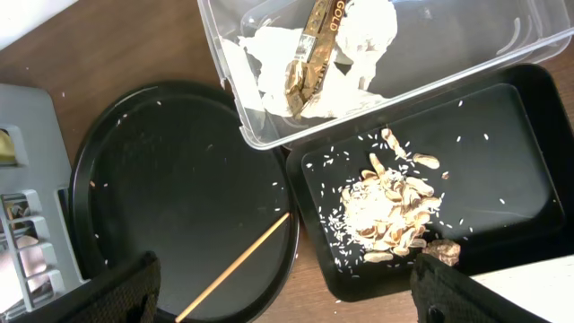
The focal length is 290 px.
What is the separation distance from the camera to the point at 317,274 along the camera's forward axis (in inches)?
14.58

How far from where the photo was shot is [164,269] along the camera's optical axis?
0.429 meters

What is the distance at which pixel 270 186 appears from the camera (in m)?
0.381

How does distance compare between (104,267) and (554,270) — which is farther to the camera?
(104,267)

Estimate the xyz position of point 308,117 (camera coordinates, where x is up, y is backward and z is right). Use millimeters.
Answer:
(52, -349, 29)

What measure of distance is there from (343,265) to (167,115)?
31.4 centimetres

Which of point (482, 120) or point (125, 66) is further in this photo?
point (125, 66)

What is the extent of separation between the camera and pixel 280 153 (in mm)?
369

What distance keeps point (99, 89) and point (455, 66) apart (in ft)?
1.632

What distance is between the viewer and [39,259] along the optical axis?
1.309 feet

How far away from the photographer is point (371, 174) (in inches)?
13.57

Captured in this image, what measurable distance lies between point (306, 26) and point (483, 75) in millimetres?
202

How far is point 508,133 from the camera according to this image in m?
0.310

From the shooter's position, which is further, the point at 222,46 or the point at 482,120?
the point at 482,120

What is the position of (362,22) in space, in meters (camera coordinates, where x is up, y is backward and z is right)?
(0.153, -0.322, 0.087)

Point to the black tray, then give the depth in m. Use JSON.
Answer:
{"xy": [519, 179], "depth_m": 0.308}

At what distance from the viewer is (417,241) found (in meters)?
0.331

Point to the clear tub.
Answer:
[502,45]

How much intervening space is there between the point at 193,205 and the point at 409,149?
0.294 metres
